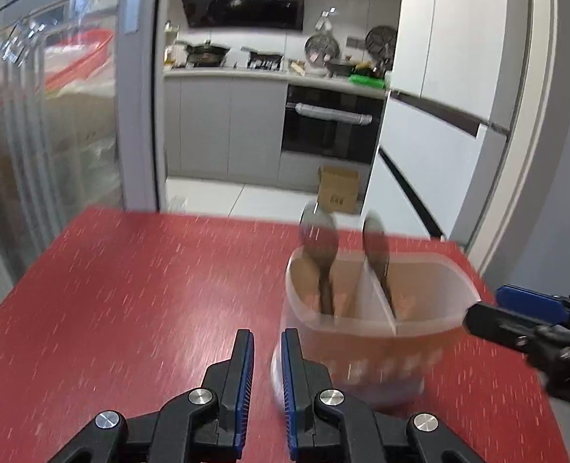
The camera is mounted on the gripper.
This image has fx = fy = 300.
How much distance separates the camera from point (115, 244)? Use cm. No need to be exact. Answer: About 43cm.
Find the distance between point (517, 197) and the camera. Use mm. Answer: About 396mm.
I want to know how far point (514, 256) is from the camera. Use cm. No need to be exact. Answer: About 44cm.
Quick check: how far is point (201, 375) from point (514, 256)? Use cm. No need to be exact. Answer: About 55cm.
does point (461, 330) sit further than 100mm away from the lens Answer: Yes.
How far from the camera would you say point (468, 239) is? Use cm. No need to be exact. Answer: About 61cm.
